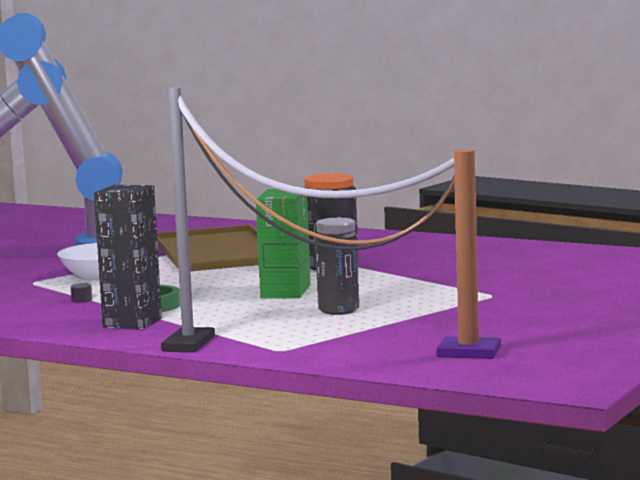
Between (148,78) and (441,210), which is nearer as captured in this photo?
(441,210)

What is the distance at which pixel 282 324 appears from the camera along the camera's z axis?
2.614m

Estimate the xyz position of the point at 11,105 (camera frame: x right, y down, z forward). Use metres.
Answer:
(-0.539, -0.235, 3.095)

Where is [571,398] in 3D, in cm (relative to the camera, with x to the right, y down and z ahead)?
(31.1, 19.6, 219.4)

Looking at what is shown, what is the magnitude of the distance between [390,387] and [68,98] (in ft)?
3.476

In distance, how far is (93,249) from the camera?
3.048 metres

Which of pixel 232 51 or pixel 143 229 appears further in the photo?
pixel 232 51

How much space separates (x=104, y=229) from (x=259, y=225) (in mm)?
272

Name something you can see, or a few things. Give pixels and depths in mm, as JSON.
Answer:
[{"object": "box", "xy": [282, 249], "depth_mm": 2760}]

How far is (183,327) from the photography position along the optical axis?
2514 millimetres

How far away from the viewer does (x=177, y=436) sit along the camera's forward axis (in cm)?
471.4

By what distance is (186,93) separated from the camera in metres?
5.581

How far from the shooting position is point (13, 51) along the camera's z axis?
3053 millimetres

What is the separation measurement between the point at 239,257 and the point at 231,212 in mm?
2597

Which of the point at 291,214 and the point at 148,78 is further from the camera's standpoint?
the point at 148,78

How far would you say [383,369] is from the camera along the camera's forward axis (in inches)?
92.78

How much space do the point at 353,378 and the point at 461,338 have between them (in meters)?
0.180

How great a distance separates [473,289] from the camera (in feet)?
7.850
